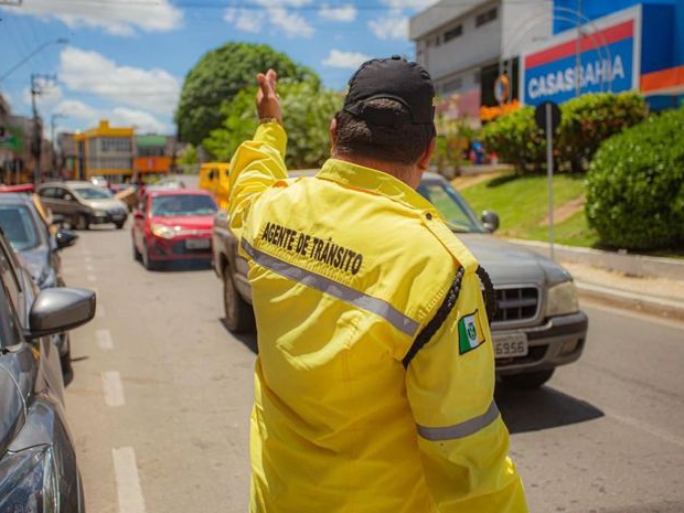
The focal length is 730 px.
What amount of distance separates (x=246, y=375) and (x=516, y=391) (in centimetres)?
238

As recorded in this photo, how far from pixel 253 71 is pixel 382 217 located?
199 feet

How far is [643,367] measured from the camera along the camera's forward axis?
679 centimetres

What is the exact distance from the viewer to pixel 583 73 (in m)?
24.4

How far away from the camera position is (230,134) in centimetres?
4760

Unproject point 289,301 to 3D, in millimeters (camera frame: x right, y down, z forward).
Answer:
(-121, 104, 1685)

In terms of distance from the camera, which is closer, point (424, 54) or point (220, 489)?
point (220, 489)

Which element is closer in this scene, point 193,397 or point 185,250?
point 193,397

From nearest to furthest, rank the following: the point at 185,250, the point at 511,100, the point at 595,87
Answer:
the point at 185,250, the point at 595,87, the point at 511,100

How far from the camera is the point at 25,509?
73.1 inches

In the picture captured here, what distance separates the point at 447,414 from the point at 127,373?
5.80m

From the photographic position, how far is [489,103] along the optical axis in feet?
129

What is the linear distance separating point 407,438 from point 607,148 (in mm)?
12673

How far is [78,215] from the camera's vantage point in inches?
1124

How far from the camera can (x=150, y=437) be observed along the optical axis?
5054mm

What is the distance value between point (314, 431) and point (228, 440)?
3.46m

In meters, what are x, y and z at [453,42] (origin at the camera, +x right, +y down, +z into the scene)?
(7.08, -13.53, 46.09)

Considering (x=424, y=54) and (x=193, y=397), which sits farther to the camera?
(x=424, y=54)

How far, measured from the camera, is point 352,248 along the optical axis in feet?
5.15

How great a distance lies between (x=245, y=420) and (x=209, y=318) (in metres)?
4.25

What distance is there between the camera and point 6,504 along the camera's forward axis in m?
1.84

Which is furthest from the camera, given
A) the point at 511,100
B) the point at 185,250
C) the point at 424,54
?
the point at 424,54

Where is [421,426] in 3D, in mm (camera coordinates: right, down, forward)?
(165, 351, 1508)
